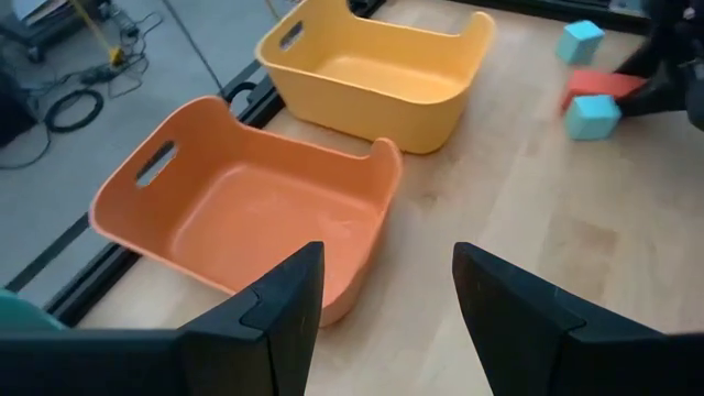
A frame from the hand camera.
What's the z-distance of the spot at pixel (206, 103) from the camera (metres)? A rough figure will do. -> Close to 0.31 metres.
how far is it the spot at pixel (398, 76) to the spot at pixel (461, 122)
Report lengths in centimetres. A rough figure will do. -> Around 10 centimetres.
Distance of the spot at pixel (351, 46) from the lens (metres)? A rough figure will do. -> It's roughly 0.42 metres from the lens.
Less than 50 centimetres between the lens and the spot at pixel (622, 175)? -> Yes
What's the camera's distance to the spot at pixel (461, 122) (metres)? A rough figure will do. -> The spot at pixel (461, 122) sits about 0.37 metres away.
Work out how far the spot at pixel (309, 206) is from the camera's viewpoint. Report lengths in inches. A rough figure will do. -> The camera is 13 inches from the spot at pixel (309, 206).
